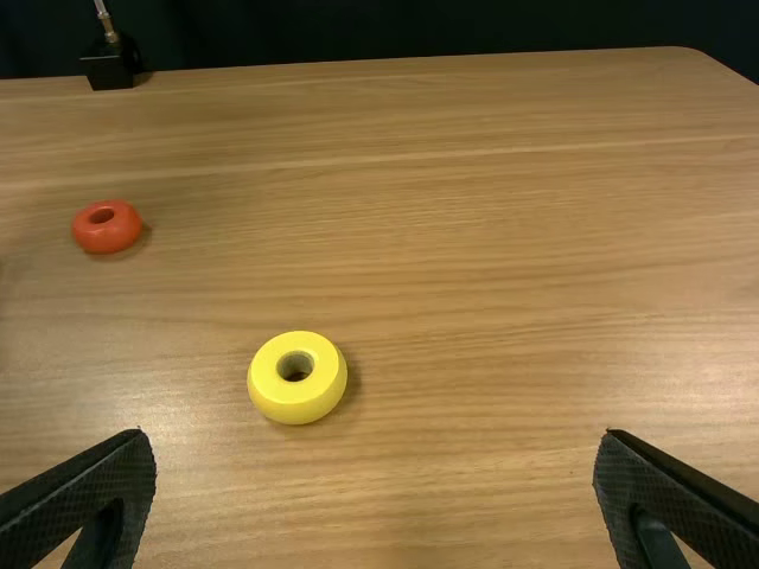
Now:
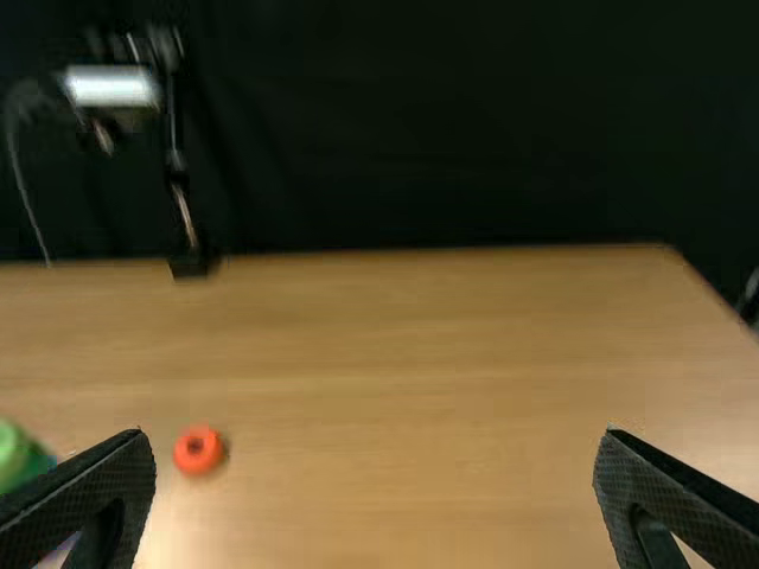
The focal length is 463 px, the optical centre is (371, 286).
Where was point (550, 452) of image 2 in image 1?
[564, 212]
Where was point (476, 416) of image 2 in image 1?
[468, 185]
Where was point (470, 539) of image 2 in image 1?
[466, 296]
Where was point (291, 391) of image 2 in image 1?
[233, 174]
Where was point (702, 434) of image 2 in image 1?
[749, 190]
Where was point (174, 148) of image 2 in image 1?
out of view
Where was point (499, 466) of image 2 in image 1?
[500, 227]
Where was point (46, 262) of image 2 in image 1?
out of view
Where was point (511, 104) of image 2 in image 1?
out of view
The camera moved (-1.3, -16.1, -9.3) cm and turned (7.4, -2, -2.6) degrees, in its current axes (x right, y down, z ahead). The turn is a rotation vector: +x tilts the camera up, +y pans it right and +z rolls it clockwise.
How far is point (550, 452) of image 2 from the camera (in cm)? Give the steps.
In image 1: (564, 212)
Lens distortion: small
Corrected for the turn = (564, 212) rotated by (-7.4, 2, 2.6) degrees = (583, 281)
Disparity in y = 281 - 452 = -171 px
Pixels from centre = 281 - 286 = -5 px
Depth = (focal length * move down - pixels from centre * move ahead) / disparity = (463 * (-16.1) - (-5) * (-9.3)) / (-171) = (-7454.3 - 46.5) / (-171) = -7500.8 / (-171) = 43.9 cm
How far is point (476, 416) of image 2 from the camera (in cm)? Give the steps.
In image 1: (468, 185)
Lens distortion: small
Corrected for the turn = (468, 185) rotated by (-7.4, 2, 2.6) degrees = (486, 250)
Disparity in y = 250 - 416 = -166 px
Pixels from centre = 250 - 286 = -36 px
Depth = (focal length * move down - pixels from centre * move ahead) / disparity = (463 * (-16.1) - (-36) * (-9.3)) / (-166) = (-7454.3 - 334.8) / (-166) = -7789.1 / (-166) = 46.9 cm
